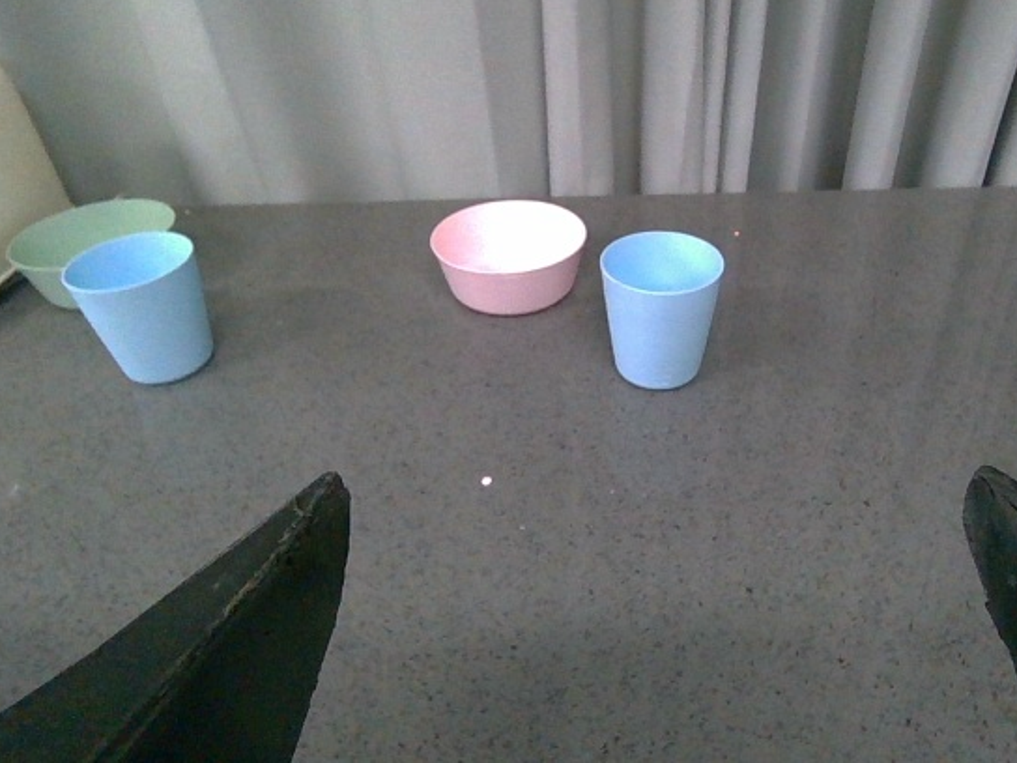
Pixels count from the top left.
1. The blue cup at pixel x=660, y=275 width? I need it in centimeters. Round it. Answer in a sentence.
The breadth of the blue cup at pixel x=660, y=275 is about 6 cm.
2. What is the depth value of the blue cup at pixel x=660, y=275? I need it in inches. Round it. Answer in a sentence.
The estimated depth of the blue cup at pixel x=660, y=275 from the camera is 20 in.
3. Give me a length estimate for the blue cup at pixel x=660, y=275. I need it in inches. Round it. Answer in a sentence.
From one end to the other, the blue cup at pixel x=660, y=275 is roughly 4 in.
